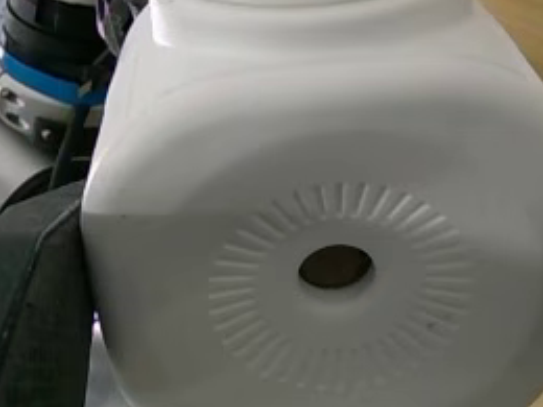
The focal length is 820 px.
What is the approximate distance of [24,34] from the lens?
32.9 centimetres

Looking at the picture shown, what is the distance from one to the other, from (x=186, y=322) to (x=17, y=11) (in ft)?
0.876

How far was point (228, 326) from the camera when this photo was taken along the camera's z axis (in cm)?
9.6

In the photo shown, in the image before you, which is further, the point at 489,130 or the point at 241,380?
the point at 241,380

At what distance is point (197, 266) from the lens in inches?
3.55

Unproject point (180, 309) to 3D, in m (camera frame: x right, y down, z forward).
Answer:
(-0.010, 0.012, 0.094)

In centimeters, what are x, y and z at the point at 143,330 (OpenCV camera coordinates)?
(-1.5, 1.5, 9.6)

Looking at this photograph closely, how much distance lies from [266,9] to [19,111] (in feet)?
0.922

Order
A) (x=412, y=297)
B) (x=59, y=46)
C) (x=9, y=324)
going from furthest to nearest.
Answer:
1. (x=59, y=46)
2. (x=412, y=297)
3. (x=9, y=324)

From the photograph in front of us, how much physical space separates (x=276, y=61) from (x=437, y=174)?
0.020 metres

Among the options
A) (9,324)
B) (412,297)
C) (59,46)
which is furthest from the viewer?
(59,46)

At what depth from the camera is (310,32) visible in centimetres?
8.1

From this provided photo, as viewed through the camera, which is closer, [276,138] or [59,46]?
[276,138]

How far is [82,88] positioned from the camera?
1.111ft

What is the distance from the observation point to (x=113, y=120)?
0.089 m

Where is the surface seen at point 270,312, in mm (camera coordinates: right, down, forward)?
(0, 12, 95)

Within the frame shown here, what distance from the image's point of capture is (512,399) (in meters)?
0.101

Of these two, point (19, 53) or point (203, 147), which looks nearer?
point (203, 147)

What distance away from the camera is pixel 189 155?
81 millimetres

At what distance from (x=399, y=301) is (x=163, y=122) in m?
0.034

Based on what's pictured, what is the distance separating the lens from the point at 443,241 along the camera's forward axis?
0.088 m
